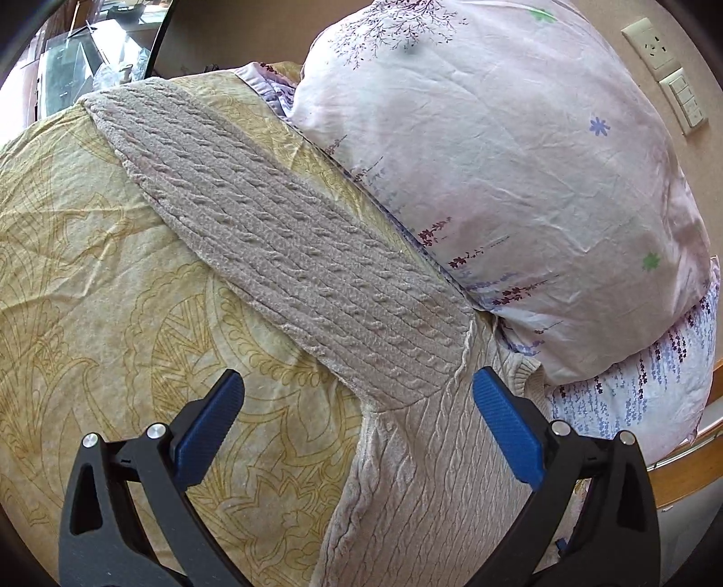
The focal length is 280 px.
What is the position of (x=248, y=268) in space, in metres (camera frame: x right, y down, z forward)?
(-0.058, -0.014, 0.137)

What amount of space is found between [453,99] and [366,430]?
0.225m

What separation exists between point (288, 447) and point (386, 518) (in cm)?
7.3

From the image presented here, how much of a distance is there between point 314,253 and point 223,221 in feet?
0.200

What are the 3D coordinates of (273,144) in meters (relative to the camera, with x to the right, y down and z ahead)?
(-0.074, -0.129, 0.204)

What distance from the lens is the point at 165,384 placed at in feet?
0.310

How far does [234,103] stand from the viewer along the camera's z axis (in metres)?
0.193

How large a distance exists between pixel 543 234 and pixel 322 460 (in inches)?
8.48

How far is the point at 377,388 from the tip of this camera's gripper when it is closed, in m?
0.031

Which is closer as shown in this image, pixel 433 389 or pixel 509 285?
pixel 433 389

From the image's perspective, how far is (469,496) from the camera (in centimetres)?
16.6

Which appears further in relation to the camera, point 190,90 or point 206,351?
point 190,90

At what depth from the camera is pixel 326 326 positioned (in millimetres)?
154

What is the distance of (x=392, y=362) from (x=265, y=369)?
8.2cm

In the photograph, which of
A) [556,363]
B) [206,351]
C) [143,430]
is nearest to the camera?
[143,430]

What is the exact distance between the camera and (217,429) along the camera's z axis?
7.8 cm

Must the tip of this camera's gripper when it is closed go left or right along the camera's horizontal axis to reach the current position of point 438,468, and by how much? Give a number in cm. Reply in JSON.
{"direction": "right", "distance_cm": 5.5}

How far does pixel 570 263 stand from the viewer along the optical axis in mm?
178

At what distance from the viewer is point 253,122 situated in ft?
0.660

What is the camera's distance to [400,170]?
0.197 m

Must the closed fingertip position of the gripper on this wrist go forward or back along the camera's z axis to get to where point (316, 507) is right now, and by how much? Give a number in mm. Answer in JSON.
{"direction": "back", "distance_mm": 20}

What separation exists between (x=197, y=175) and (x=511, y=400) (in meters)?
0.198

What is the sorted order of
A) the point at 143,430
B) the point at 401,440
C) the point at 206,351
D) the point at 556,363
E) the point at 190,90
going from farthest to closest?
the point at 556,363 > the point at 190,90 > the point at 401,440 > the point at 206,351 > the point at 143,430

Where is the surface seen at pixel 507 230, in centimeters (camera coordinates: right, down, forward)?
(11.4, -5.0, 18.9)

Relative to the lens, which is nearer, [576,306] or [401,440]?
[401,440]

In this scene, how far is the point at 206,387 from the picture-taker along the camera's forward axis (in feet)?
0.348

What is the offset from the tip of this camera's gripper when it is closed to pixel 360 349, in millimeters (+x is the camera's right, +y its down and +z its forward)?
(1, -3, 31)
